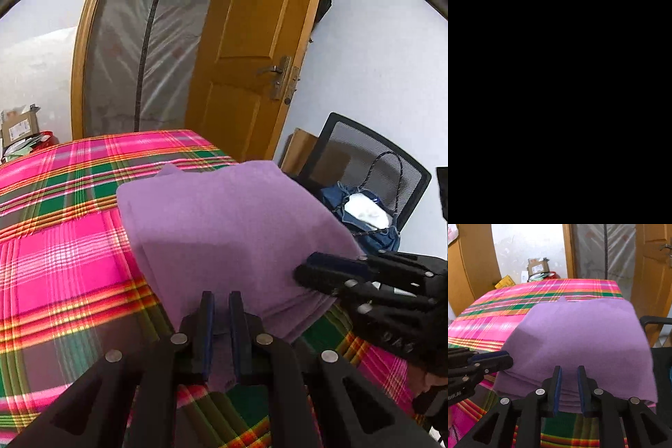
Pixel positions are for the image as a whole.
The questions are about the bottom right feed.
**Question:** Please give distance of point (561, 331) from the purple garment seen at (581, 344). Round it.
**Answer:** 4 centimeters

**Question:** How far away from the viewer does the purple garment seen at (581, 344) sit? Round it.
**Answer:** 15 centimeters

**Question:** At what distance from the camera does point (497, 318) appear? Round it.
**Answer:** 32 centimeters

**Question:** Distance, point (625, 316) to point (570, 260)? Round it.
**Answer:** 122 centimeters

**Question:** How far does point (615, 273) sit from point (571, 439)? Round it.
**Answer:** 170 centimeters

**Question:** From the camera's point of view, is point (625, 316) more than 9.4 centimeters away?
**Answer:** yep

